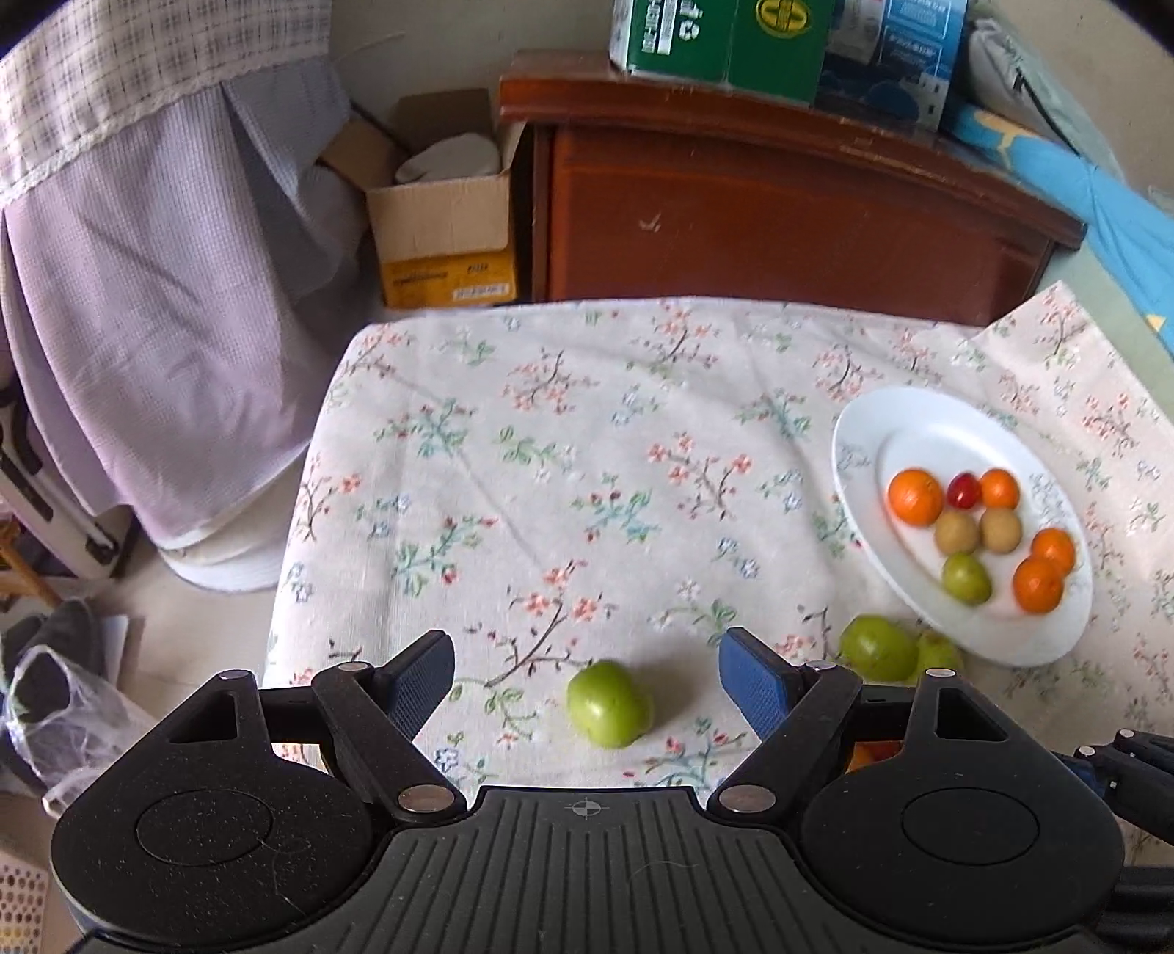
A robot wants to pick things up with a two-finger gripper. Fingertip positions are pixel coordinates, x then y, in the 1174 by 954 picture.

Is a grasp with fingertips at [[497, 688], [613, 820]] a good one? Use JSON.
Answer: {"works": false, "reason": "misses"}

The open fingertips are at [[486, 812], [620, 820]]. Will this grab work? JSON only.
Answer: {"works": false, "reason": "misses"}

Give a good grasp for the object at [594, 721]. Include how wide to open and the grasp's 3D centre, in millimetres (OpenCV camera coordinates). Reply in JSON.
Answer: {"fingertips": [[560, 754], [650, 675]], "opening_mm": 47, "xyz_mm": [7, 77, 195]}

